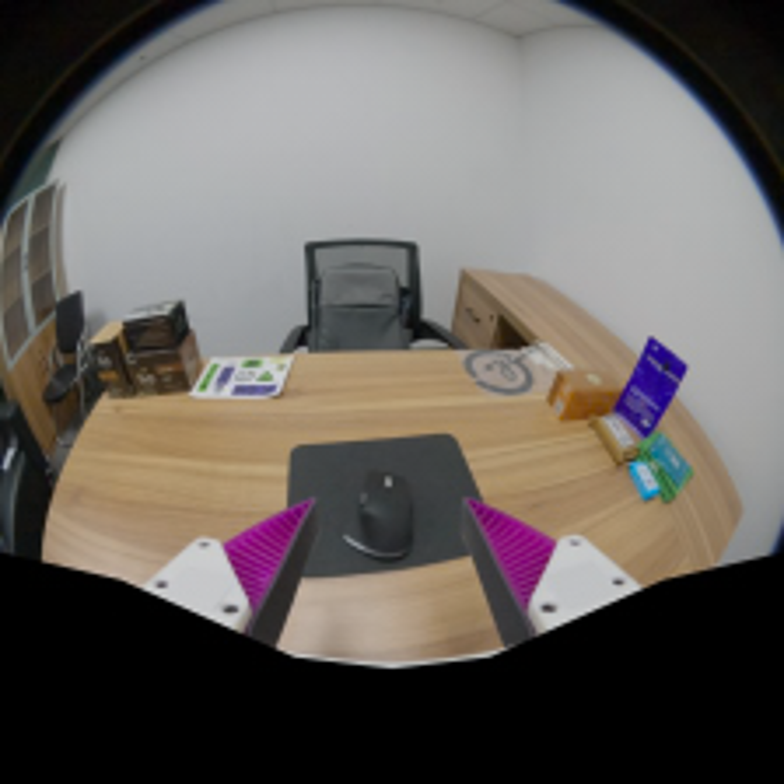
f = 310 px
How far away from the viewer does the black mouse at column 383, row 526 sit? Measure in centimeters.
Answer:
32.2 cm
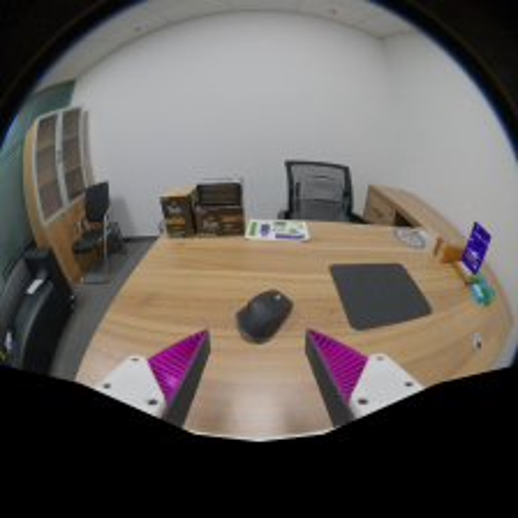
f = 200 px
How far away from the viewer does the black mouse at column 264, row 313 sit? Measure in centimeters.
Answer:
33.1 cm
